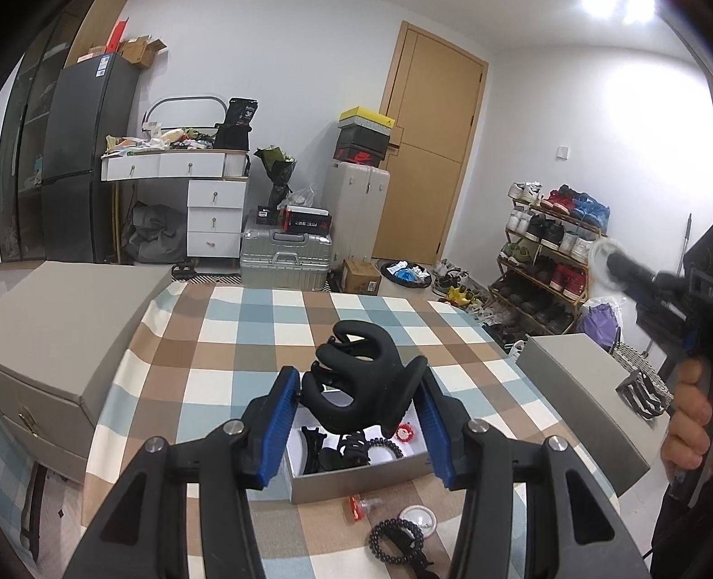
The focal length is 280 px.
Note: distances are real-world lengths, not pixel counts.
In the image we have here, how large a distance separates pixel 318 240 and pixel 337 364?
133.8 centimetres

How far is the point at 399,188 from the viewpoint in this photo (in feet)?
6.990

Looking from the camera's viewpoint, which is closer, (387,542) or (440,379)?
(387,542)

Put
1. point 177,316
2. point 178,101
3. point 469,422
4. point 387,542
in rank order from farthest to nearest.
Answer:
point 178,101 → point 177,316 → point 387,542 → point 469,422

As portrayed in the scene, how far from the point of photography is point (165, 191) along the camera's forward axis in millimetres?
1521

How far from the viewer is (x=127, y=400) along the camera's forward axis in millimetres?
231

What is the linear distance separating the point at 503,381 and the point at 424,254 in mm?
2115

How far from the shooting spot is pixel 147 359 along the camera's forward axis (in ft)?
0.991

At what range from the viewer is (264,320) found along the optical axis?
0.472 meters

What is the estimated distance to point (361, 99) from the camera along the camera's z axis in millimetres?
1714

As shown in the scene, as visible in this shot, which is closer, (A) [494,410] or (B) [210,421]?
(B) [210,421]

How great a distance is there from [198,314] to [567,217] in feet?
5.383

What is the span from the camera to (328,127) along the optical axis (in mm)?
1757

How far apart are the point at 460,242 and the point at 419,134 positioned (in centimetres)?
101.9

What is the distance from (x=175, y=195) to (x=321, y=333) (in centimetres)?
176.8

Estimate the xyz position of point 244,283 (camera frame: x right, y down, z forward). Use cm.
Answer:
(-58.3, -3.8, 137.7)

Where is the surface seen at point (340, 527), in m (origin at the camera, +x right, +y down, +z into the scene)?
(-0.014, 0.217, 0.186)

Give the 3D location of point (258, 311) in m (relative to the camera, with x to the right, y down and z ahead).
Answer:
(-0.181, 0.039, 0.493)

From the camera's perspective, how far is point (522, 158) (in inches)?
66.37

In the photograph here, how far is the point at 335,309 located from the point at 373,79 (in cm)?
196.0

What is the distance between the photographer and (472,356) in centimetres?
50.8

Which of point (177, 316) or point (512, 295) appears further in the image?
point (512, 295)

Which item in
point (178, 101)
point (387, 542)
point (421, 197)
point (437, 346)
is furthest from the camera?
point (421, 197)
